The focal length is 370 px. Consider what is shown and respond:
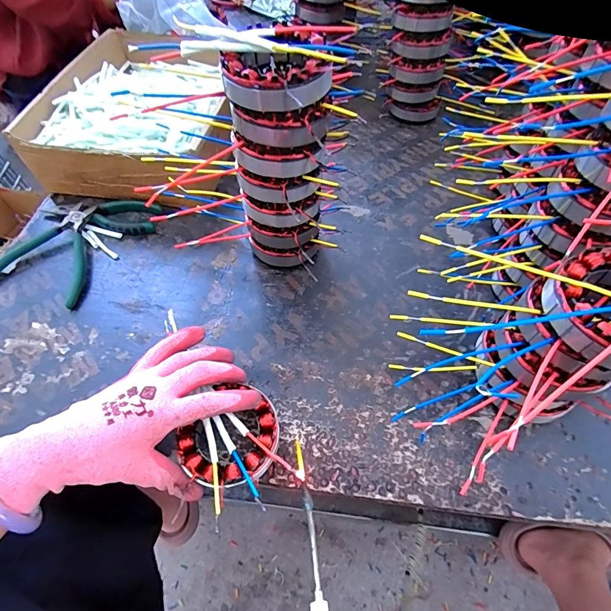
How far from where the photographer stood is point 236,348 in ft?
1.283

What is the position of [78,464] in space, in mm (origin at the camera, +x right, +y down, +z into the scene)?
(-156, 109, 251)

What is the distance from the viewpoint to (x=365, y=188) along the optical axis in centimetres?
54.2

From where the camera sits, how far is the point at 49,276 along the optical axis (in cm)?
44.0

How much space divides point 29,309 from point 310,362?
1.048 feet

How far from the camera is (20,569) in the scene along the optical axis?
282 mm

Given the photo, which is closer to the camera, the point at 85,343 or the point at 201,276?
the point at 85,343

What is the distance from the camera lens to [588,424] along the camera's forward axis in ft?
1.138

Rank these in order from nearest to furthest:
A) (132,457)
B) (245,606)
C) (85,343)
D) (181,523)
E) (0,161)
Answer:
(132,457)
(85,343)
(181,523)
(245,606)
(0,161)

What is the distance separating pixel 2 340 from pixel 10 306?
46mm

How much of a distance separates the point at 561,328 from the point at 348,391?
7.45 inches

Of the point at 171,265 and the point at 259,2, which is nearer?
the point at 171,265

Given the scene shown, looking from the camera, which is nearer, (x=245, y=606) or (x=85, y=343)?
(x=85, y=343)

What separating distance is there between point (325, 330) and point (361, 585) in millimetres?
618

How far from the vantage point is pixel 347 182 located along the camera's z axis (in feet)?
1.786

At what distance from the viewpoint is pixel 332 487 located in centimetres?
31.7

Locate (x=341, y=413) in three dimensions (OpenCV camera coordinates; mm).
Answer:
(35, 105, 353)

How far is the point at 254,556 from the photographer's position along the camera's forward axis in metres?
0.754

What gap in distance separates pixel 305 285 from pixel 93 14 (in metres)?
0.640

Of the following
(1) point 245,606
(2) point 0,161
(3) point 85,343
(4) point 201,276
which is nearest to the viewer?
(3) point 85,343

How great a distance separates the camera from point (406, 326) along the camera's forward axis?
1.345ft

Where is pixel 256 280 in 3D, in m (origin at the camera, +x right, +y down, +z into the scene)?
(-0.059, -0.030, 0.444)

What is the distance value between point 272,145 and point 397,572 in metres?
0.816
